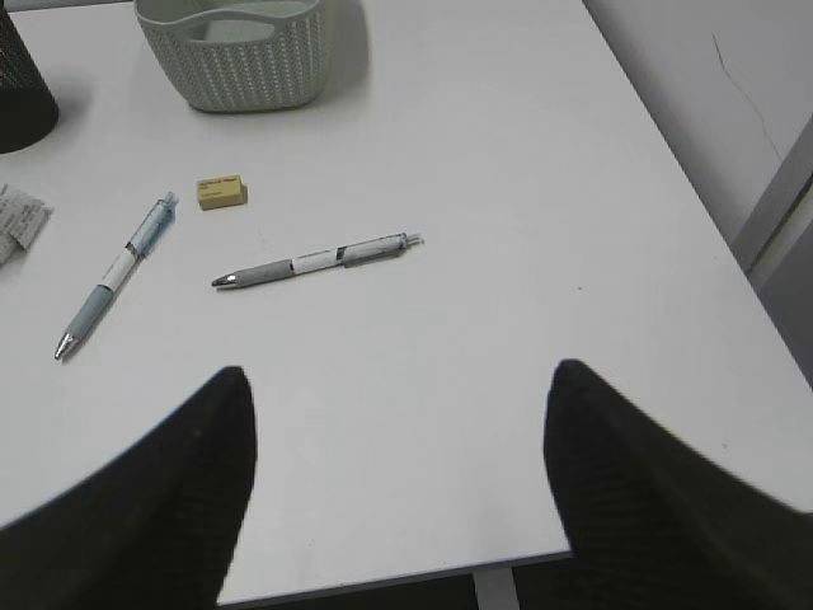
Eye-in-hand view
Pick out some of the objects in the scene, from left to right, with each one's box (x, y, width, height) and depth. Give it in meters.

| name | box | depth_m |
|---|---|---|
| black mesh cup | [0, 0, 58, 152] | 0.502 |
| gray pen | [55, 192, 123, 168] | 0.452 |
| gray plastic basket | [135, 0, 195, 112] | 0.475 |
| small yellow box | [197, 175, 49, 36] | 0.462 |
| gray pen | [212, 233, 211, 55] | 0.432 |

